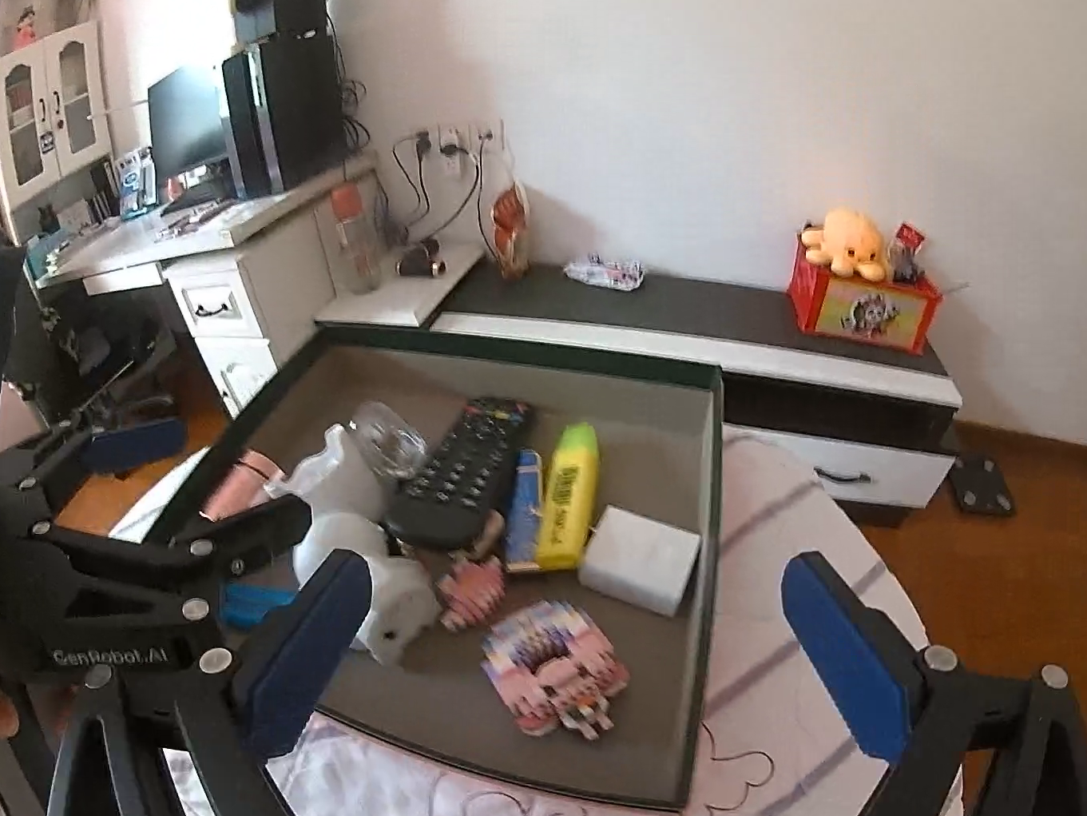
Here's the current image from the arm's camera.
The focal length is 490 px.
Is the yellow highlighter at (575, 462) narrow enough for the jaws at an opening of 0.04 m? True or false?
true
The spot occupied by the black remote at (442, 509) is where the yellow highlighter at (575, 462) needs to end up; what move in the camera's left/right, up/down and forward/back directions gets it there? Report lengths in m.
0.059 m left / 0.017 m down / 0.052 m back
